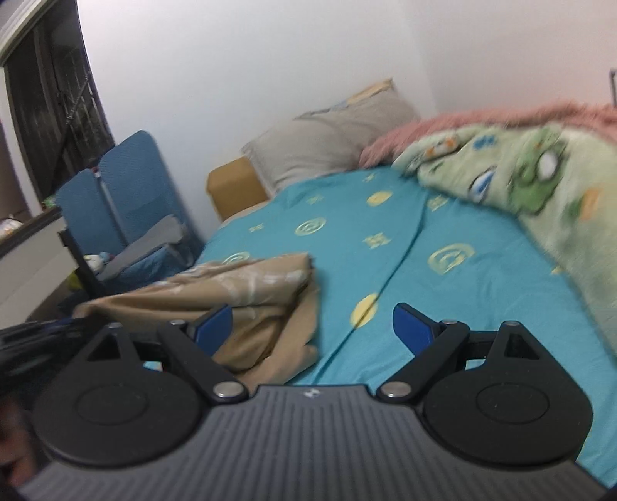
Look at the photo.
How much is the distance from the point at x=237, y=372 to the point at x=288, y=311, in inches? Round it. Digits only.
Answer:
4
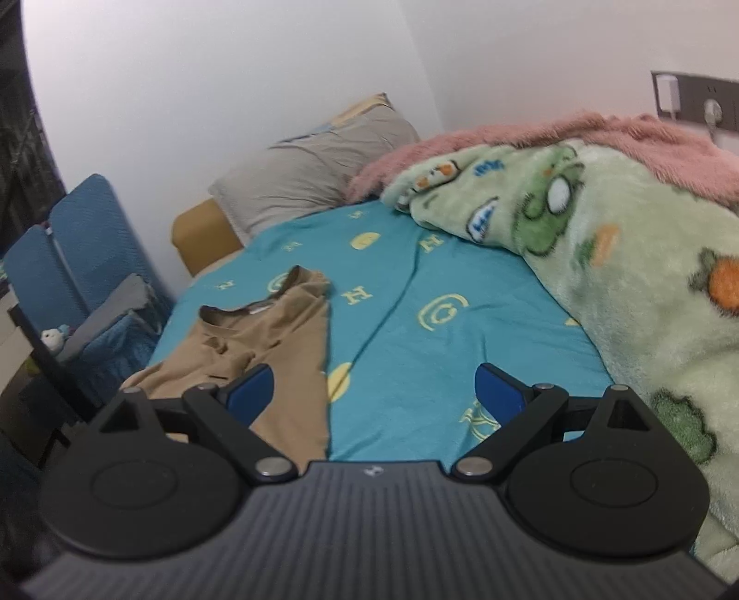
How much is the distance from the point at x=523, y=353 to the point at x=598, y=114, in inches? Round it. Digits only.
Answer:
15
